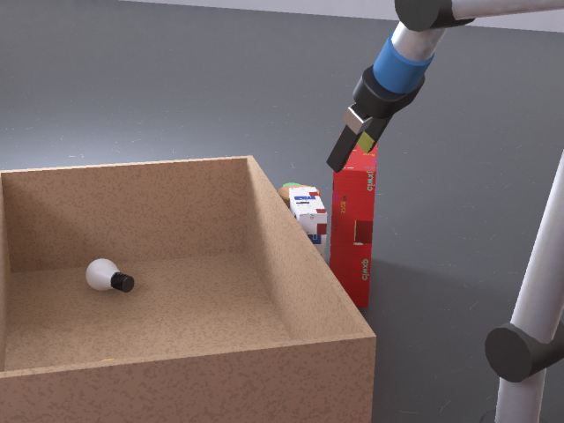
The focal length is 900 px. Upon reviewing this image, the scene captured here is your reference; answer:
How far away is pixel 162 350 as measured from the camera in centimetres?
121.2

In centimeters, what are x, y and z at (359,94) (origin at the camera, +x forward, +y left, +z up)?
(100.0, -8.5, 12.9)

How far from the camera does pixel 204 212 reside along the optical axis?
146.6 centimetres

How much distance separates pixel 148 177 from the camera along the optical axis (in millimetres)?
1421

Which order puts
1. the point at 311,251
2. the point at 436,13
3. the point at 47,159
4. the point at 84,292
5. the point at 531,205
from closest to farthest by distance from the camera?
1. the point at 436,13
2. the point at 311,251
3. the point at 84,292
4. the point at 531,205
5. the point at 47,159

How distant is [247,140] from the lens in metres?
2.108

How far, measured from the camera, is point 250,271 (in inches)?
56.81

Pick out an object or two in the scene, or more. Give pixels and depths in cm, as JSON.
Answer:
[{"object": "bulb", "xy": [107, 277], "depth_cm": 134.2}, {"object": "box", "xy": [353, 224], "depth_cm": 129.7}]

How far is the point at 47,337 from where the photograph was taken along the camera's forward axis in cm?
123.7

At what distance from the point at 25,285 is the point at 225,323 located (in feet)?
1.087

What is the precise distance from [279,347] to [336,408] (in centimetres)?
10.1

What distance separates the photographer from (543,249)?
0.901 metres

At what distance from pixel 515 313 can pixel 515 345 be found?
33 mm

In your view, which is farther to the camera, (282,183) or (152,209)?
(282,183)

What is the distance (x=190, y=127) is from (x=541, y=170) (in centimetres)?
82.9

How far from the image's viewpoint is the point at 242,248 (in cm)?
150.6

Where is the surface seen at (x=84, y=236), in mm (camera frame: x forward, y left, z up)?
(1430, 313, -40)

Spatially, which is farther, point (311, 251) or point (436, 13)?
point (311, 251)
